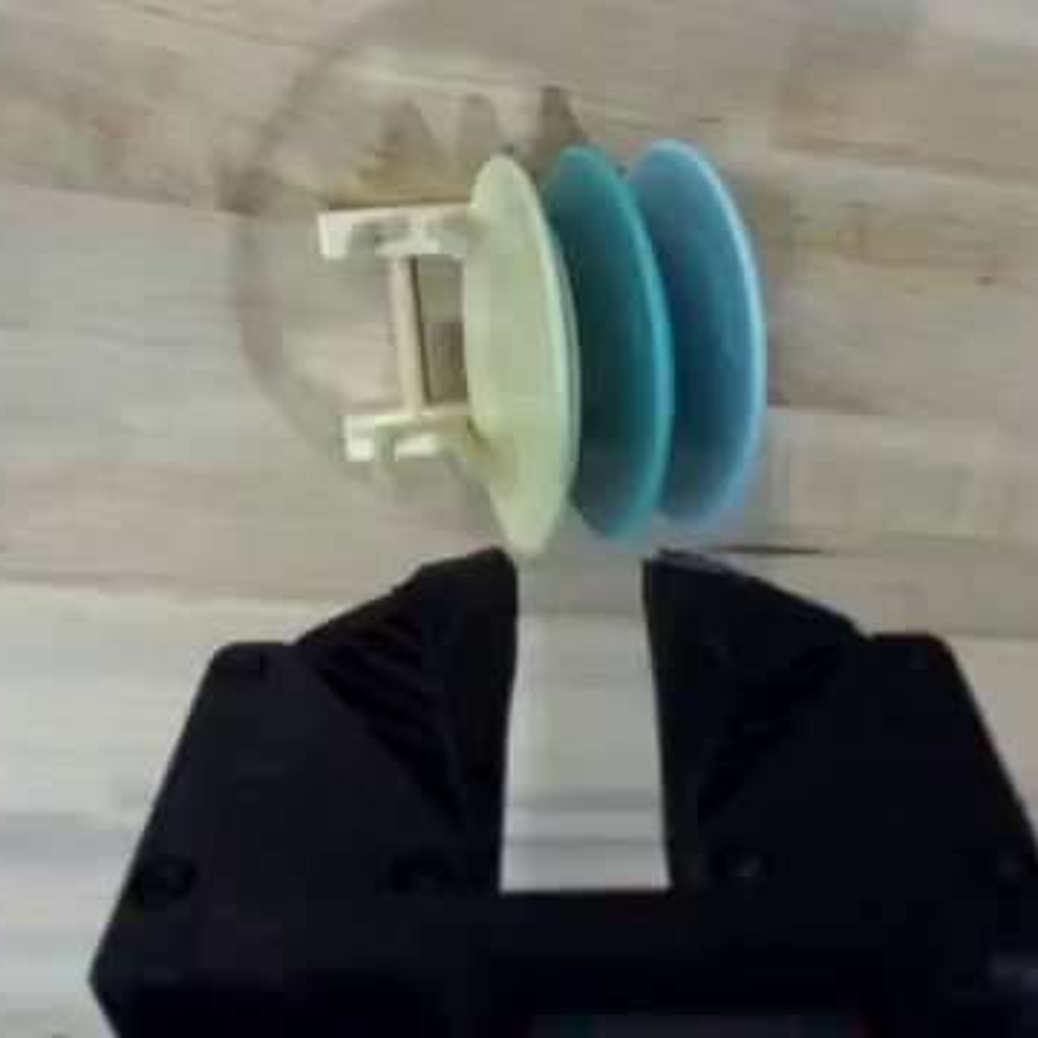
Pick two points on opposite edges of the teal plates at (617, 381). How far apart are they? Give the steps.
Actual size ≈ 10.3 cm
Endpoints: (594, 152), (633, 533)
Apparent size = √((633 − 594)² + (533 − 152)²) = 383 px
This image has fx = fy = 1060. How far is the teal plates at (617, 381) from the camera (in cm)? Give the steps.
Distance = focal length × actual size / apparent size = 1060 × 10.3 / 383 = 28.5 cm
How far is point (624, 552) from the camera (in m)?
0.408
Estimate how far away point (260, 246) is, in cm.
34.9
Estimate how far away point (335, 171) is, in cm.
34.5
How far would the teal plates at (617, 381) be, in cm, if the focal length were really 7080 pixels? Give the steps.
Distance = focal length × actual size / apparent size = 7080 × 10.3 / 383 = 190.4 cm
